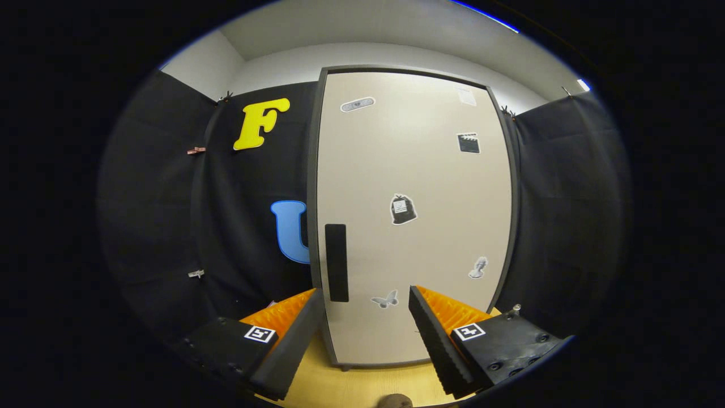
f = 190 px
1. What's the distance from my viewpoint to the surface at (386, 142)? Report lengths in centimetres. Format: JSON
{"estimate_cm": 28.6}
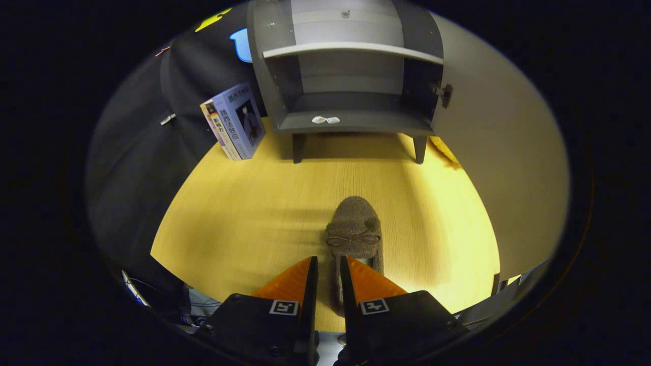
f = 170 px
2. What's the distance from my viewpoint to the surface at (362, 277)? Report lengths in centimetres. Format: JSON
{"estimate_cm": 10.0}
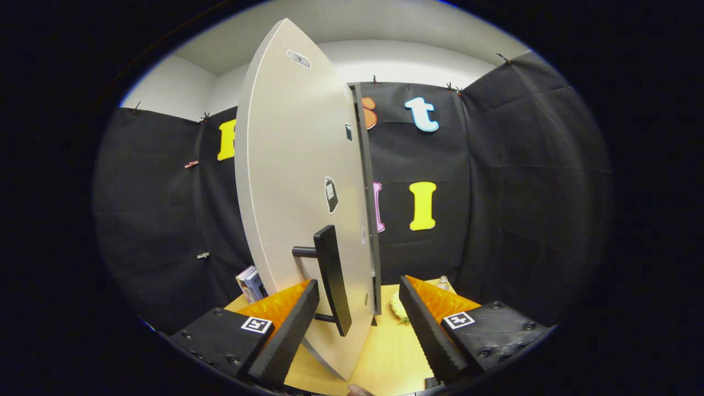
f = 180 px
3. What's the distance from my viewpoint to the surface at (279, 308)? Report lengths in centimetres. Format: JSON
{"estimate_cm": 9.0}
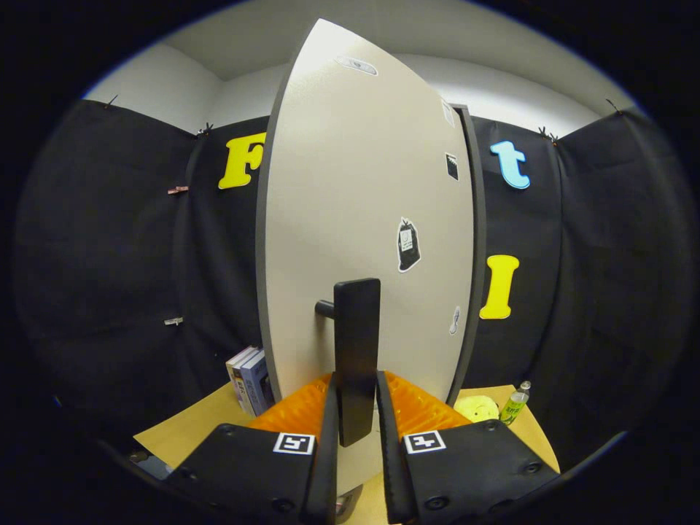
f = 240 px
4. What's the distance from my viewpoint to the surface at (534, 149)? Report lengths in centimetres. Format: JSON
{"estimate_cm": 71.2}
